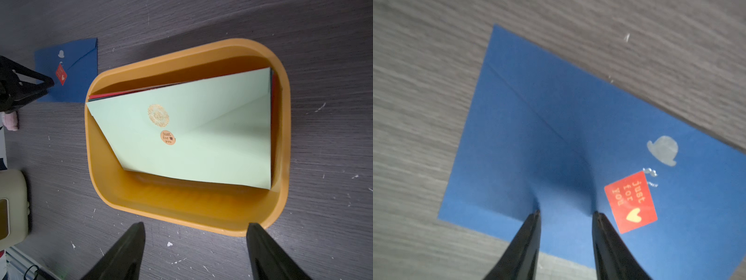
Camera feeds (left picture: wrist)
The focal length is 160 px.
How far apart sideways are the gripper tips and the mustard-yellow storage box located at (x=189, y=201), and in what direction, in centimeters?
1.6 cm left.

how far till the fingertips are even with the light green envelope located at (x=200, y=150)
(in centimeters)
That'd be 8.7 cm.

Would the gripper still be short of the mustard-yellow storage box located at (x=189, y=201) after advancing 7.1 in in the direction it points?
nope

